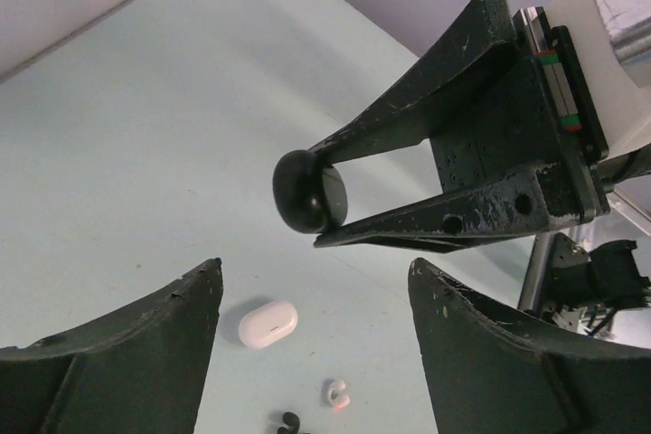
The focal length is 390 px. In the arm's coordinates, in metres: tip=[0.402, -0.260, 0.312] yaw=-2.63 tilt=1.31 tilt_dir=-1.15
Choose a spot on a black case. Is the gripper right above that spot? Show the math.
Black case: pixel (309, 192)
Going straight down, the gripper lands at: (221, 349)
Error right in the image ≈ 0.000 m
Error up in the image ≈ 0.038 m
Image right, in the arm's axes = (cos(yaw), sin(yaw)) = (cos(-2.63), sin(-2.63)) = (-0.872, -0.490)
Image up, in the arm's axes = (-sin(yaw), cos(yaw)) = (0.490, -0.872)
Move = error right × image right + error up × image up = 0.000 × (-0.872, -0.490) + 0.038 × (0.490, -0.872) = (0.019, -0.033) m
Target = tip + move = (0.402, -0.260) + (0.019, -0.033) = (0.421, -0.293) m
Length of the move = √(0.019² + (-0.033)²) = 0.038 m
Lined up (within 0.02 m)? 0.038 ≥ 0.02, so no
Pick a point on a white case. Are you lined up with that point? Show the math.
White case: pixel (268, 324)
Going straight down, the gripper lands at: (221, 349)
Error right in the image ≈ 0.044 m
Error up in the image ≈ 0.025 m
Image right, in the arm's axes = (cos(yaw), sin(yaw)) = (cos(-2.63), sin(-2.63)) = (-0.872, -0.490)
Image up, in the arm's axes = (-sin(yaw), cos(yaw)) = (0.490, -0.872)
Move = error right × image right + error up × image up = 0.044 × (-0.872, -0.490) + 0.025 × (0.490, -0.872) = (-0.026, -0.043) m
Target = tip + move = (0.402, -0.260) + (-0.026, -0.043) = (0.376, -0.303) m
Length of the move = √((-0.026)² + (-0.043)²) = 0.050 m
Lined up (within 0.02 m)? 0.050 ≥ 0.02, so no
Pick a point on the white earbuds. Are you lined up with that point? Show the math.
White earbuds: pixel (335, 393)
Going straight down, the gripper lands at: (221, 349)
Error right in the image ≈ 0.130 m
Error up in the image ≈ -0.043 m
Image right, in the arm's axes = (cos(yaw), sin(yaw)) = (cos(-2.63), sin(-2.63)) = (-0.872, -0.490)
Image up, in the arm's axes = (-sin(yaw), cos(yaw)) = (0.490, -0.872)
Move = error right × image right + error up × image up = 0.130 × (-0.872, -0.490) + (-0.043) × (0.490, -0.872) = (-0.134, -0.026) m
Target = tip + move = (0.402, -0.260) + (-0.134, -0.026) = (0.268, -0.286) m
Length of the move = √((-0.134)² + (-0.026)²) = 0.136 m
Lined up (within 0.02 m)? 0.136 ≥ 0.02, so no
